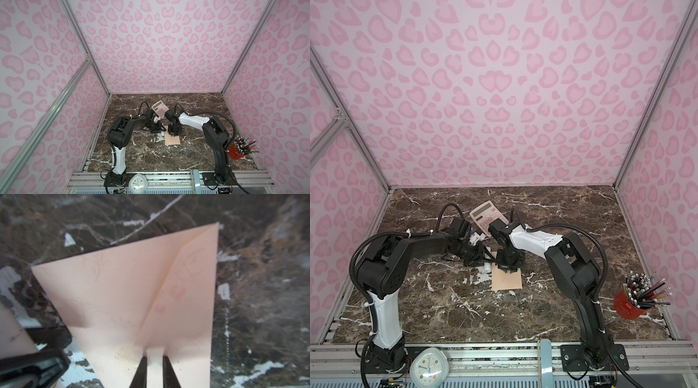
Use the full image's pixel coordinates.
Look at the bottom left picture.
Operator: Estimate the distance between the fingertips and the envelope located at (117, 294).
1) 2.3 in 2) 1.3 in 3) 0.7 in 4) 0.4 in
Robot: 1
